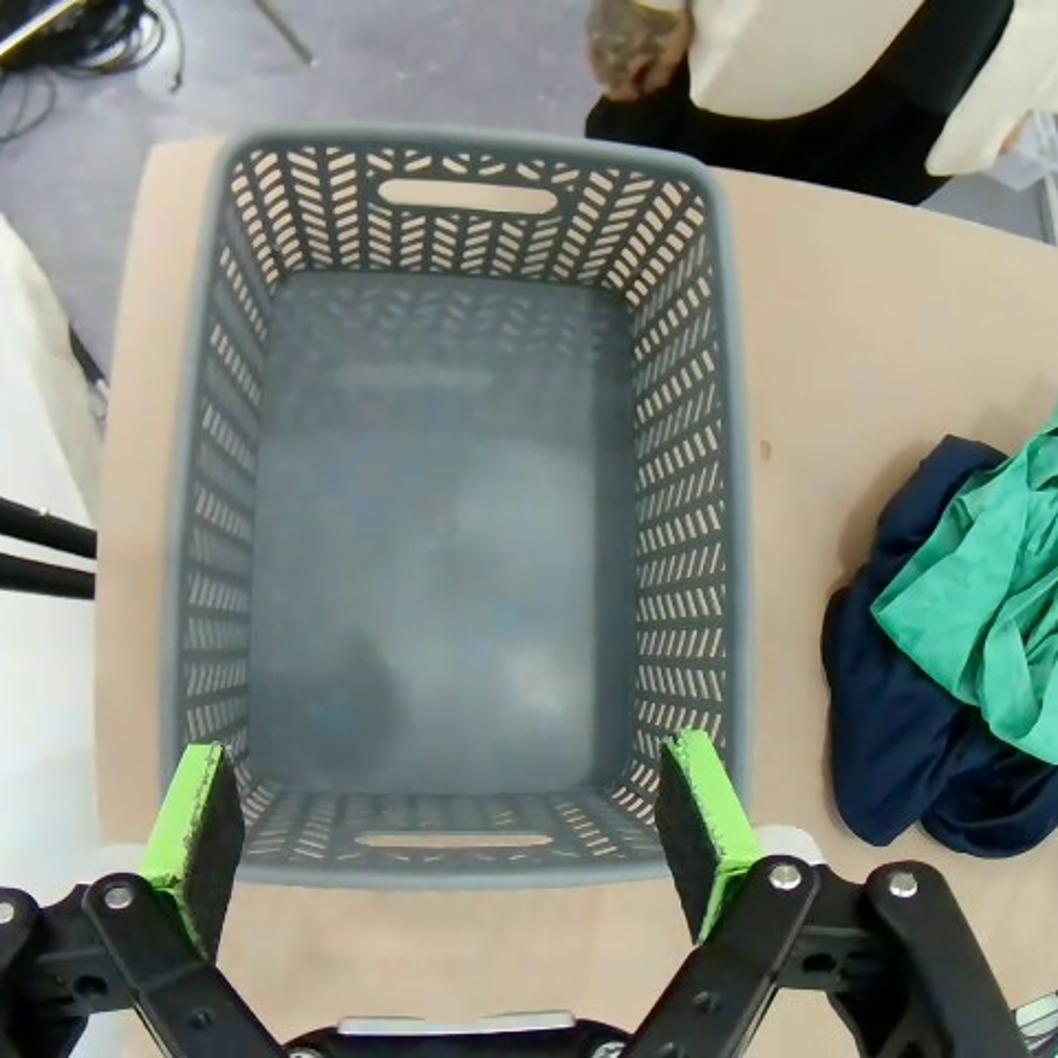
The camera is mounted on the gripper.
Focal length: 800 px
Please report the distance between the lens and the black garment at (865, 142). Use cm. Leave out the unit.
60.4
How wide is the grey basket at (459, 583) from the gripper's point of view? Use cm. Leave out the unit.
22.3
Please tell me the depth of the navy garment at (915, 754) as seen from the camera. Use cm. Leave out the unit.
39.4
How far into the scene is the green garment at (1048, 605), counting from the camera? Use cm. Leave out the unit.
37.2
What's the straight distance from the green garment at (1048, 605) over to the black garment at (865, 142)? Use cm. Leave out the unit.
45.5
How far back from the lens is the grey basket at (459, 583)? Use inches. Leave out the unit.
16.3
